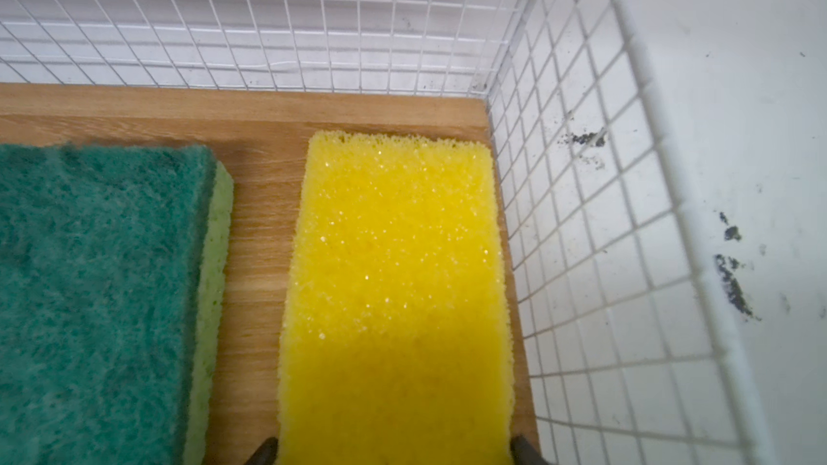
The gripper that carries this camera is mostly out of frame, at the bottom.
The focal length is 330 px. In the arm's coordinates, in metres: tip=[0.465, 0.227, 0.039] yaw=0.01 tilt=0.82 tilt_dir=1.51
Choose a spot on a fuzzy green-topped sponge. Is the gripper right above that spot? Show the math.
Fuzzy green-topped sponge: pixel (69, 307)
Going straight down, the gripper lands at: (393, 452)
Offset right in the picture: about -0.093 m
Offset up in the picture: about 0.037 m
Picture right, in the arm's axes = (cos(yaw), sin(yaw)) = (cos(0.01), sin(0.01)) = (1.000, 0.010)
Picture up, in the arm's axes = (-sin(yaw), cos(yaw)) = (-0.010, 1.000)
Move = offset right * picture right + offset up * picture up = -0.093 * (1.000, 0.010) + 0.037 * (-0.010, 1.000) = (-0.093, 0.036) m
Goal = tip + move = (0.465, 0.227) + (-0.093, 0.036) = (0.372, 0.263) m
Length of the move = sqrt((-0.093)^2 + 0.036^2) = 0.100 m
Lined up (within 0.02 m)? 0.100 >= 0.02, so no
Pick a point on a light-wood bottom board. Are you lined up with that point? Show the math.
Light-wood bottom board: pixel (255, 130)
Going straight down, the gripper lands at: (393, 452)
Offset right in the picture: about -0.058 m
Offset up in the picture: about 0.115 m
Picture right, in the arm's axes = (cos(yaw), sin(yaw)) = (cos(0.01), sin(0.01)) = (1.000, 0.010)
Picture up, in the arm's axes = (-sin(yaw), cos(yaw)) = (-0.010, 1.000)
Move = offset right * picture right + offset up * picture up = -0.058 * (1.000, 0.010) + 0.115 * (-0.010, 1.000) = (-0.059, 0.114) m
Goal = tip + move = (0.465, 0.227) + (-0.059, 0.114) = (0.406, 0.341) m
Length of the move = sqrt((-0.059)^2 + 0.114^2) = 0.128 m
Lined up (within 0.02 m)? 0.128 >= 0.02, so no
